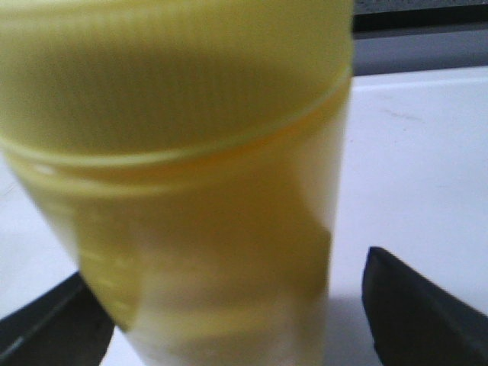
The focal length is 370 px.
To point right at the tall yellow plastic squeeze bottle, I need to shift 2.3 cm left and 4.6 cm up.
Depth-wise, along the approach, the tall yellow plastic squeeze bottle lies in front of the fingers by 0.6 cm.
